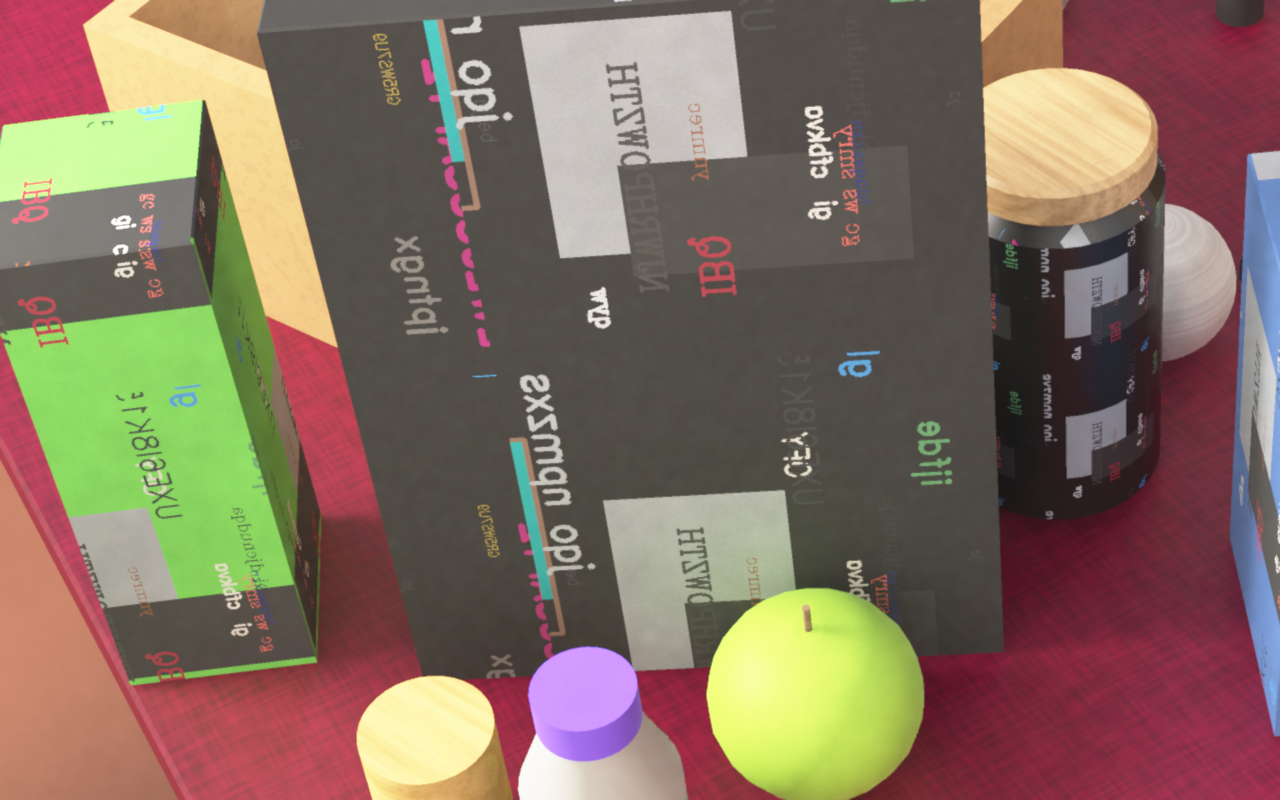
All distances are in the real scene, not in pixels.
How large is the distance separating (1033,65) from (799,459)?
0.221 m

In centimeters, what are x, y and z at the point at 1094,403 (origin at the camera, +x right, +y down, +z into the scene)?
(15.0, 0.1, 91.7)

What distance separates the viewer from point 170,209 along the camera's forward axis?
83.4 cm

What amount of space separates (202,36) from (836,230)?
0.368 meters

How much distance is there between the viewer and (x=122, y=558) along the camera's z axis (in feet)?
2.992

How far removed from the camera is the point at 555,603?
911mm

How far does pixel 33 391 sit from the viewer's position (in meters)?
0.859

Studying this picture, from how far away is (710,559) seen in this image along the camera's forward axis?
0.894 meters

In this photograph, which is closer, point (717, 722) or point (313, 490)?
point (717, 722)

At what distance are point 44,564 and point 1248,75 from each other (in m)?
1.003

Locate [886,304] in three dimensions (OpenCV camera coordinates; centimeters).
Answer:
(7.2, -2.8, 81.6)

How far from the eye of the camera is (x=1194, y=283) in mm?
974

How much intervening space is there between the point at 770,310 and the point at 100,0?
0.545 meters

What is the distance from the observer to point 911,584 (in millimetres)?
900

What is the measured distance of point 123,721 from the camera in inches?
68.83

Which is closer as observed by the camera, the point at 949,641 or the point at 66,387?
the point at 66,387

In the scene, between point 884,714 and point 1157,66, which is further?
point 1157,66
